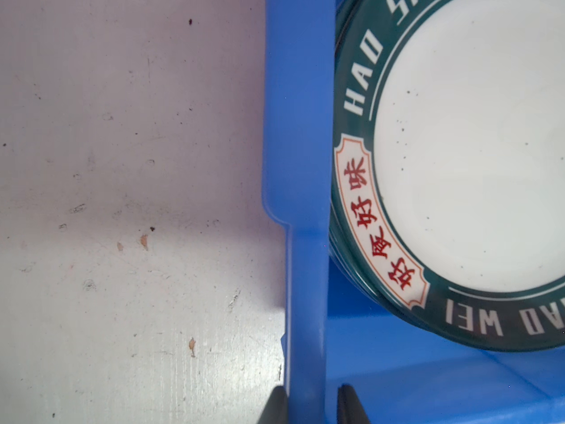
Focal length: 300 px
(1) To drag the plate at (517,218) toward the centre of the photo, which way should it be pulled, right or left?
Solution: left
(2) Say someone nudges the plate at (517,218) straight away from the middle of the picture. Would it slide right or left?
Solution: right
